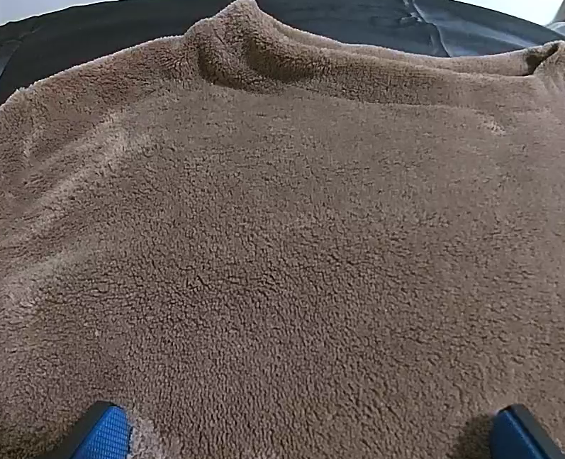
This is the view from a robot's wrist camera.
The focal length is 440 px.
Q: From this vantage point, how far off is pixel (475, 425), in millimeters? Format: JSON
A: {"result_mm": 98}
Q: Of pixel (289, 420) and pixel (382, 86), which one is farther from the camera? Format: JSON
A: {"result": "pixel (382, 86)"}
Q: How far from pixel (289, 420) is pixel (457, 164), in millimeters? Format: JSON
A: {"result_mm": 123}
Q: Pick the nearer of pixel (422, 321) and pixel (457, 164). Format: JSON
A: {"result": "pixel (422, 321)"}
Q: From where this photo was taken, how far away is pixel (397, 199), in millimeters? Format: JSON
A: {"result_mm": 152}
